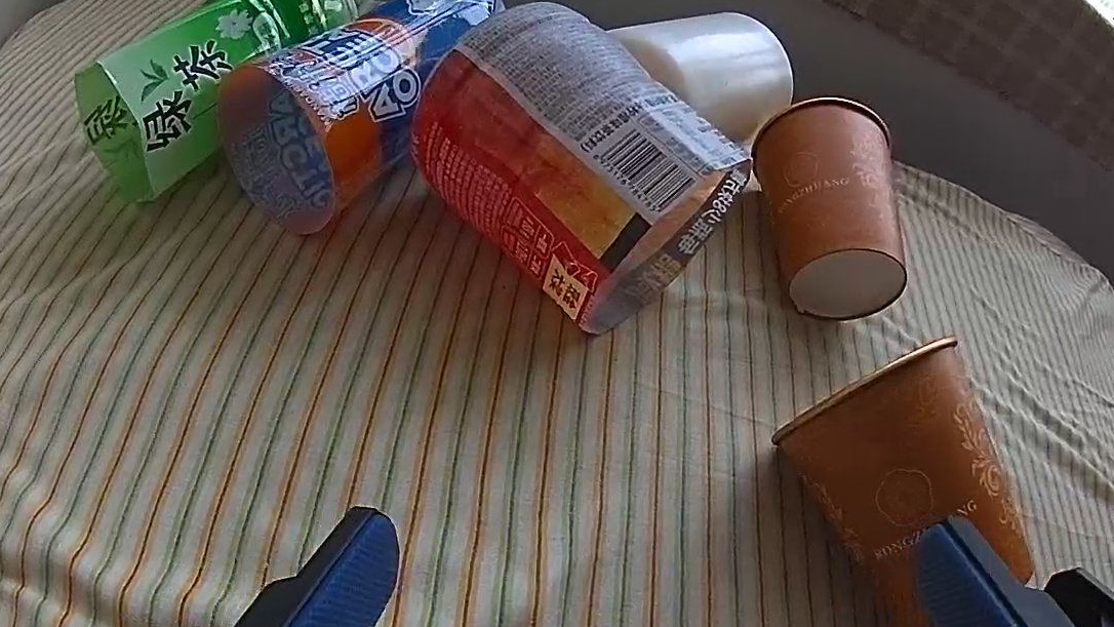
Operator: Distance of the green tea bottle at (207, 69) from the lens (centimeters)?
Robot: About 16.2 cm from the camera.
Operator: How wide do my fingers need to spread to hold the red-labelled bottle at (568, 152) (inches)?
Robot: roughly 2.9 in
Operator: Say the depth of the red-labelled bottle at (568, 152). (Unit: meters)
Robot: Approximately 0.173 m.
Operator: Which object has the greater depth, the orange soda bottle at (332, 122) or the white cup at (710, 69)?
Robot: It's the white cup.
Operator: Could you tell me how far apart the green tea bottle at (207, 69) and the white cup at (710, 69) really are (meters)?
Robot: approx 0.195 m
